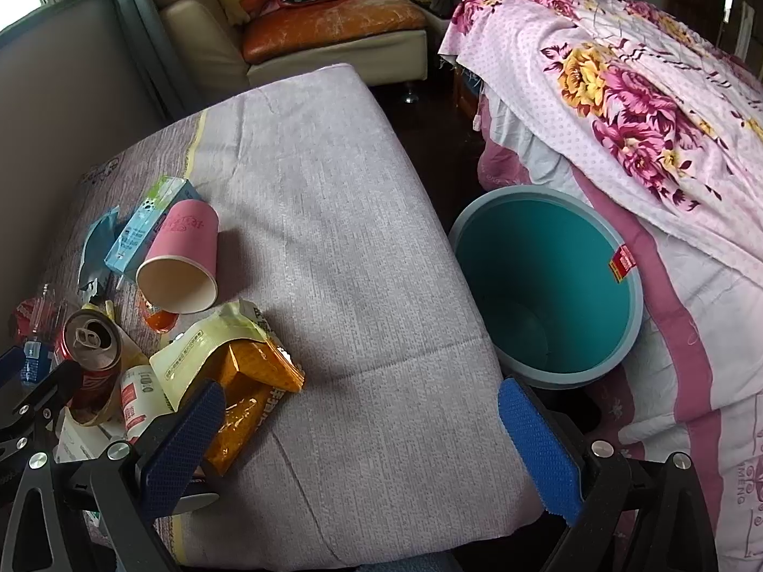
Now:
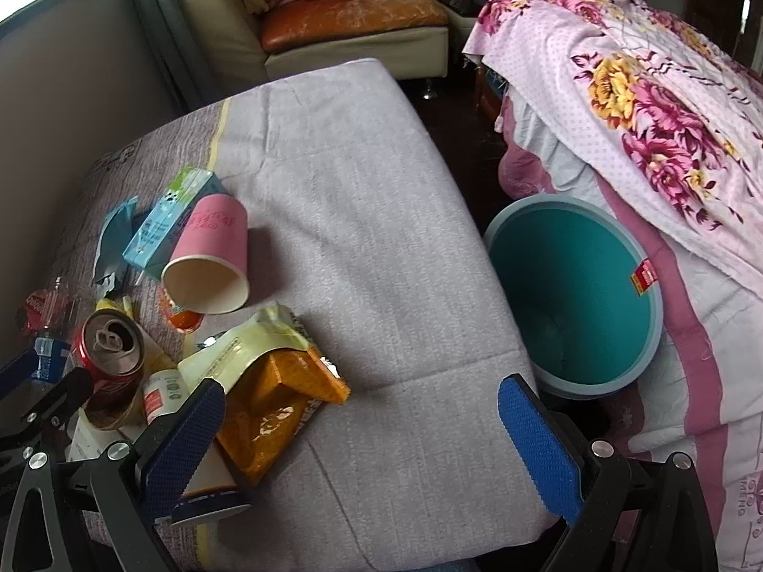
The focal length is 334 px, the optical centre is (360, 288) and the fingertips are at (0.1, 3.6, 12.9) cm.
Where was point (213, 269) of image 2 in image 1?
[184, 269]
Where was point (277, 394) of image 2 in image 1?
[239, 384]
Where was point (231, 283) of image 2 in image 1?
[202, 284]
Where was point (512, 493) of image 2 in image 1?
[479, 484]
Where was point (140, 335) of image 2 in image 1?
[118, 334]
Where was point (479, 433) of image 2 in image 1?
[441, 422]
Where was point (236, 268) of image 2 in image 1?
[204, 267]
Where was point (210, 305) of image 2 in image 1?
[183, 305]
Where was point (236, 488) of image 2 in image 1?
[203, 477]
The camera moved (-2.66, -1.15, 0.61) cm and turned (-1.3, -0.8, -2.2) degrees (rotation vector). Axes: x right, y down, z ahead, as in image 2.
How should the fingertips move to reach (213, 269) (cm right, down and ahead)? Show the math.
Match in image 1: (184, 269)
Lens distortion: too large to triangulate
Estimated depth ≈ 23.6 cm
Right of the camera ≈ -11.1 cm
Down from the camera ≈ -1.5 cm
From the fingertips = (right, down, depth) − fingertips = (-11.1, -1.5, 23.6) − (0.1, 3.6, 12.9) = (-11.2, -5.1, 10.7) cm
Between the fingers? no
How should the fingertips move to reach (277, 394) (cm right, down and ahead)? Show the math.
Match in image 1: (239, 384)
Lens distortion: too large to triangulate
Estimated depth ≈ 19.3 cm
Right of the camera ≈ -5.1 cm
Down from the camera ≈ 6.5 cm
From the fingertips = (right, down, depth) − fingertips = (-5.1, 6.5, 19.3) − (0.1, 3.6, 12.9) = (-5.2, 2.9, 6.4) cm
Between the fingers? no
